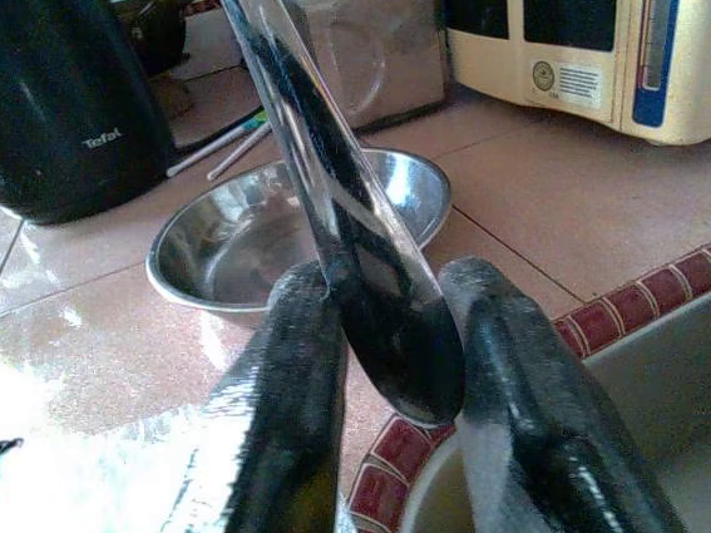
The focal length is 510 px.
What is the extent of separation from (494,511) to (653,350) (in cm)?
18.8

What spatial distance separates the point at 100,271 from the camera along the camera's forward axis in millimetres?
334

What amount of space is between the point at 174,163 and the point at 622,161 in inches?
14.03

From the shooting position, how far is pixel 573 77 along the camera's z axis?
0.969 feet

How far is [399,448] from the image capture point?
0.595 ft

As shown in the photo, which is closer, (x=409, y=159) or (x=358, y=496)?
(x=358, y=496)

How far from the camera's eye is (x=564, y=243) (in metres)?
0.250

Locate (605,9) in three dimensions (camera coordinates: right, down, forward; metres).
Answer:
(0.133, -0.137, 0.258)

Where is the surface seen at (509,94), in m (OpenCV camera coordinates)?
(0.112, -0.126, 0.359)

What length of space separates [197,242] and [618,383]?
232 millimetres

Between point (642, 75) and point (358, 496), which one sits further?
point (642, 75)

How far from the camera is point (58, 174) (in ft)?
1.260

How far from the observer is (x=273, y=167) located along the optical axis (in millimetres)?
322

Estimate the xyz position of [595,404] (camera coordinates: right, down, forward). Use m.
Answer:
(0.030, 0.017, 0.062)

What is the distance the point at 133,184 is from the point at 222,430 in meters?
0.399

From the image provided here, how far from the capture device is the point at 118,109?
0.386 metres

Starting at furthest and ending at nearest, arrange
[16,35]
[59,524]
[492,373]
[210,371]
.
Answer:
[16,35], [210,371], [59,524], [492,373]

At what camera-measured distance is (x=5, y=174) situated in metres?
0.382

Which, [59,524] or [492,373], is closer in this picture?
[492,373]

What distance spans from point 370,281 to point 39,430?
213mm

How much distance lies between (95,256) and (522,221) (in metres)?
0.287

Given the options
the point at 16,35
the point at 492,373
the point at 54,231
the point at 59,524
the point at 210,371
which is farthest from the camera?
the point at 54,231

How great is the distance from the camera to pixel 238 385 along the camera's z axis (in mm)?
64
